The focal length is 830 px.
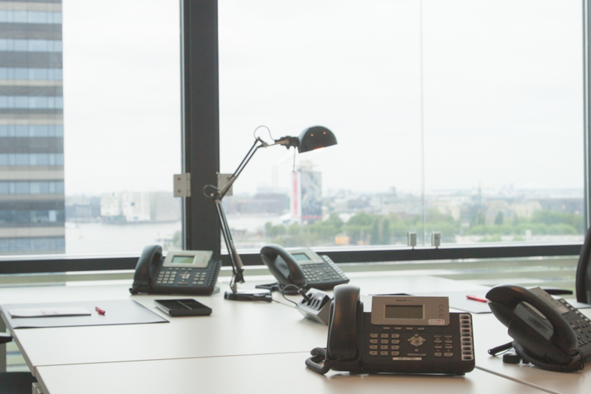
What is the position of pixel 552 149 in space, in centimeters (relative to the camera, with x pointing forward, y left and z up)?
(423, -129, 24)

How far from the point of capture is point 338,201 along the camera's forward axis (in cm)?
386

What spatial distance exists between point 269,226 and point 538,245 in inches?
54.0

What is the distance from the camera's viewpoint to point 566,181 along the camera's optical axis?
4249mm

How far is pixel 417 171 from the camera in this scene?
3974 millimetres

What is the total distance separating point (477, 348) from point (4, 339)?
1.32m

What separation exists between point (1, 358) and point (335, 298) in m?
1.90

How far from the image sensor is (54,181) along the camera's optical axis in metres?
3.49

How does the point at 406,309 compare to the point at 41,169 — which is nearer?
the point at 406,309

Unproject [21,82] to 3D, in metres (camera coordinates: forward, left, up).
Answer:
(3.44, 1.16, 0.48)

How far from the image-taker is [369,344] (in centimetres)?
169

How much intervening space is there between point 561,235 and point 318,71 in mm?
1501

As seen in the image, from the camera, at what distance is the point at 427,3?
398 cm

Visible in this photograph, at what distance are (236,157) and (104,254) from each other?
725 mm

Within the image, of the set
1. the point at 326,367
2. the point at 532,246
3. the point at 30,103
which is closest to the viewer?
the point at 326,367

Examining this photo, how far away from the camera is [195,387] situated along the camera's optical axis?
156 cm

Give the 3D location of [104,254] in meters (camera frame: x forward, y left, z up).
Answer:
(3.55, 0.83, -0.25)

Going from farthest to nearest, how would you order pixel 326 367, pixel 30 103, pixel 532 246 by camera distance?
pixel 532 246
pixel 30 103
pixel 326 367

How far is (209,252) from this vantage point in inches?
125

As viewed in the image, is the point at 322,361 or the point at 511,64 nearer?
the point at 322,361

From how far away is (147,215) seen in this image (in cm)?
362

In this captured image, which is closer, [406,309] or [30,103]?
[406,309]

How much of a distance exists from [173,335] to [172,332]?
0.16 feet
